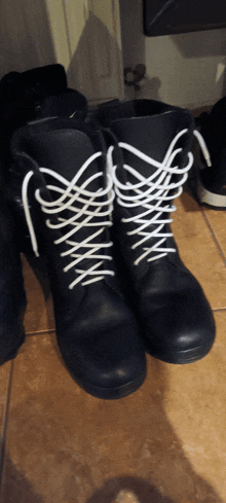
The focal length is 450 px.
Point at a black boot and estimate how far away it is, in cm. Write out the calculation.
Pixel: (78, 251)
Edges: (45, 121), (113, 397)
Span in the image = √((113 − 45)² + (397 − 121)²) = 284 px
True span ≈ 32.0 cm
Distance from the camera = focal length × true span ÷ span in the image = 450 × 32.0 ÷ 284 = 50.7 cm
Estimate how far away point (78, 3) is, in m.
0.76
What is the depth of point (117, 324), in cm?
52.1
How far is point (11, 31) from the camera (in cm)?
77.2
